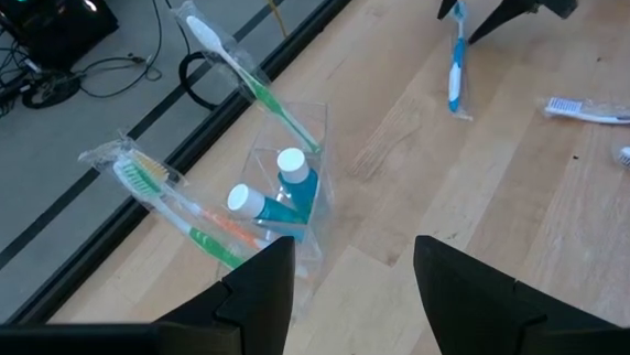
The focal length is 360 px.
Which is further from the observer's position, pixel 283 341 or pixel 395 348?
pixel 395 348

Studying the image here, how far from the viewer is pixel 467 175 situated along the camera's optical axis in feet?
1.17

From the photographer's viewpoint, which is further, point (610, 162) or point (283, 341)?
point (610, 162)

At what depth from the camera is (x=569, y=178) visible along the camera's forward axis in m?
0.34

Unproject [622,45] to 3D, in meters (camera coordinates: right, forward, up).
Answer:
(0.359, 0.410, 0.153)

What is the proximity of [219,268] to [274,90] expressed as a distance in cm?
23.3

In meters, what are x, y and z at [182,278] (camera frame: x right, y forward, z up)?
(-0.130, 0.347, -0.099)

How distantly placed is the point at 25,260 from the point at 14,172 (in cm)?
51.0

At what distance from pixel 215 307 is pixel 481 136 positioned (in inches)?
14.77

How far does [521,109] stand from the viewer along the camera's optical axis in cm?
38.6

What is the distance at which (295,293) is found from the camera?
0.32 metres

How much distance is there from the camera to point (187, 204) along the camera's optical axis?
0.724 ft

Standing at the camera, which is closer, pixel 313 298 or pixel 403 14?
pixel 313 298

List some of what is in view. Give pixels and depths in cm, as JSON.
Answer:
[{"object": "cup", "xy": [296, 171], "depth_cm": 28.0}]

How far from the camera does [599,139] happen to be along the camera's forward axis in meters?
0.35

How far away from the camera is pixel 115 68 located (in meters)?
1.95

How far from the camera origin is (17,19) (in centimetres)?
181.1

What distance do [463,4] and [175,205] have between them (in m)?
0.47
